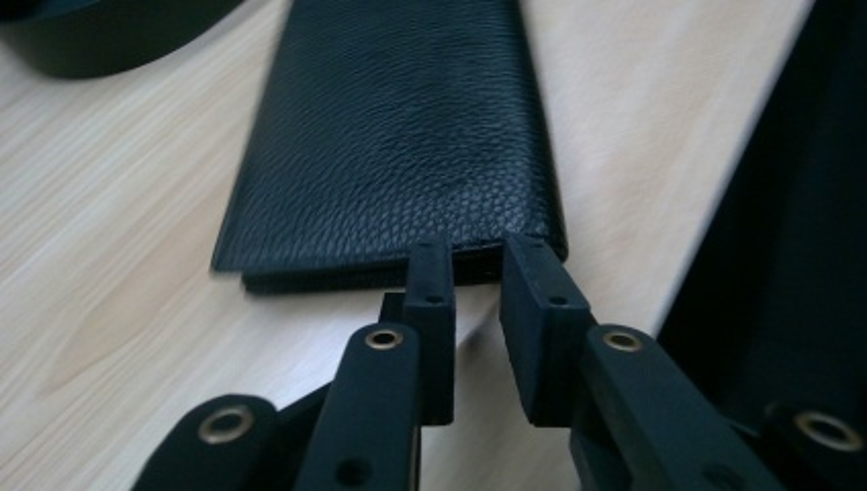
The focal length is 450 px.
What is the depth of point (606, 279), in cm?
11.7
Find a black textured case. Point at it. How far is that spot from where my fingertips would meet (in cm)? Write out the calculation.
Where the fingertips would meet: at (471, 275), depth: about 11.4 cm
Black textured case: at (399, 156), depth: about 13.4 cm
Forward = object depth - fingertip depth = 13.4 - 11.4 = 2.0 cm
Right of the fingertips: about -2.0 cm
Down from the fingertips: about -3.4 cm
Distance = sqrt(forward^2 + right^2 + down^2) = sqrt(2.0^2 + (-2.0)^2 + (-3.4)^2) = 4.4 cm
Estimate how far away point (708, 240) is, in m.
0.118
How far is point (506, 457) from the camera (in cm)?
10.2
